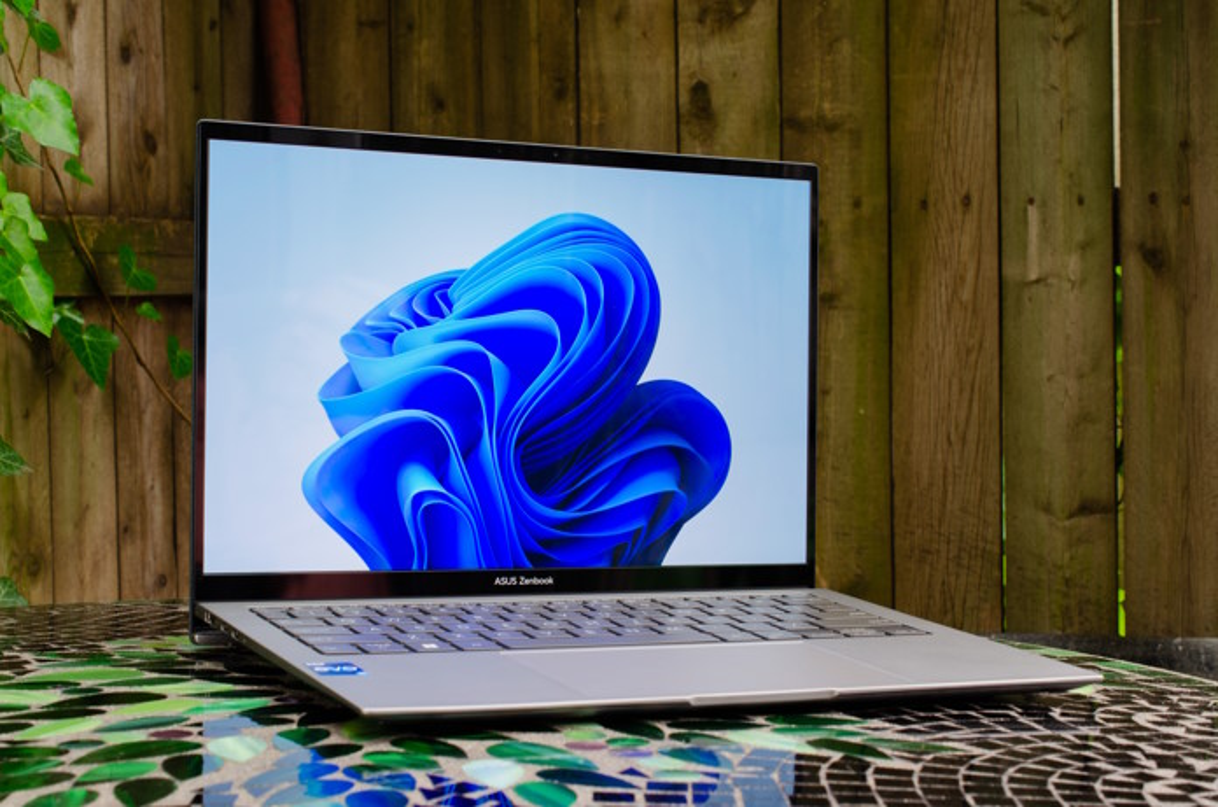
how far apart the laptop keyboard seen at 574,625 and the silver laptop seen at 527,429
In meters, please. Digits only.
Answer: 0.124
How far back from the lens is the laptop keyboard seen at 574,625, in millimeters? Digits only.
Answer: 863
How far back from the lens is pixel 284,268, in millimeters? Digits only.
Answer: 941
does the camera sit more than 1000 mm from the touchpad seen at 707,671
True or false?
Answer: False
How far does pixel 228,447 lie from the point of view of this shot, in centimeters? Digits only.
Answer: 92.9
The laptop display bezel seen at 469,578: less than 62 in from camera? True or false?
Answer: True
